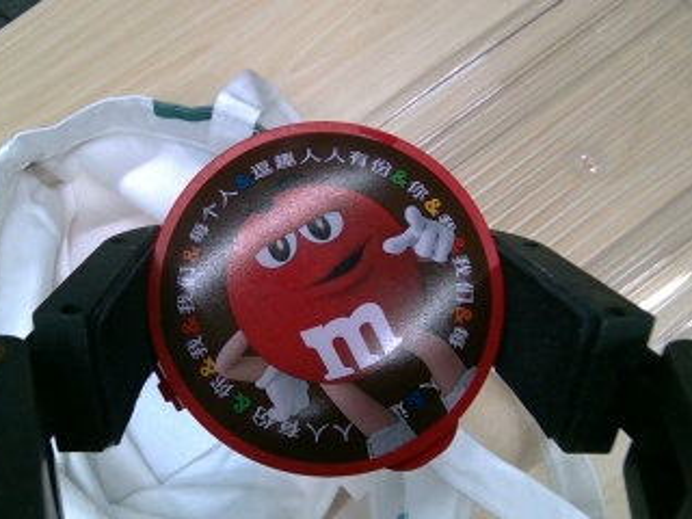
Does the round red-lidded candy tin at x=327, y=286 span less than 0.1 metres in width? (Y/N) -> Y.
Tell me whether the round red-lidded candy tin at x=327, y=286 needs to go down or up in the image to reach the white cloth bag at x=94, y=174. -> Up.
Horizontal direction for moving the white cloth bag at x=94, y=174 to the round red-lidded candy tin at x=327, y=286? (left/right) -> Right.
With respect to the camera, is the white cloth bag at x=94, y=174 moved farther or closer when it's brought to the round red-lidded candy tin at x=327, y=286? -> Closer.
